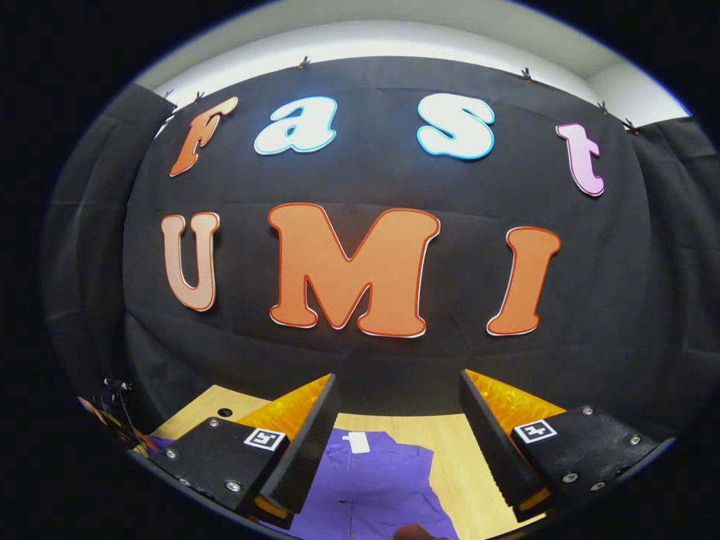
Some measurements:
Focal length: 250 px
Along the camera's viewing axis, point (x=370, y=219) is 45cm out.
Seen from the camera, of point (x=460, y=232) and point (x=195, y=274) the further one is point (x=195, y=274).
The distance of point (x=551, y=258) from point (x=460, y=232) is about 25cm.
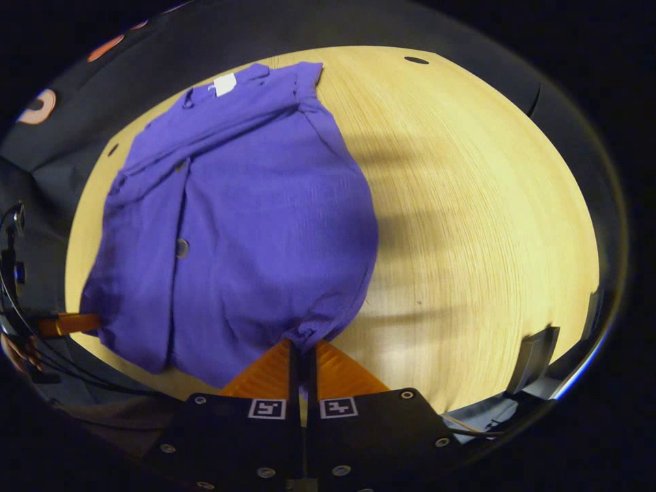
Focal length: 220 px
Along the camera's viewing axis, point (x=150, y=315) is 15cm out.
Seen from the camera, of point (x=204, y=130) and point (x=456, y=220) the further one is point (x=204, y=130).
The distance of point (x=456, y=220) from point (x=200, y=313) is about 23cm.
